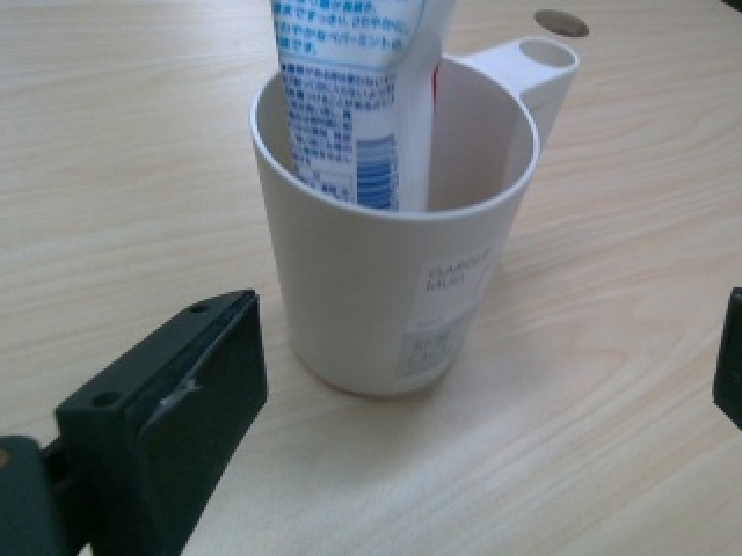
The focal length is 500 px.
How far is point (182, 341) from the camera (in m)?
0.072
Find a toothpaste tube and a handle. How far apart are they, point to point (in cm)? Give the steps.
Toothpaste tube: pixel (360, 47), depth: about 11.2 cm
Handle: pixel (532, 63), depth: about 16.1 cm
Difference across the image: about 5.1 cm
Depth difference = 16.1 - 11.2 = 4.9 cm
Total distance = sqrt(difference across the image^2 + depth difference^2) = sqrt(5.1^2 + 4.9^2) = 7.1 cm
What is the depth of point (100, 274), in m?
0.195
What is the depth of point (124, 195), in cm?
22.2
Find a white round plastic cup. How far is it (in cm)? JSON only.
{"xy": [383, 272], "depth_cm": 12.1}
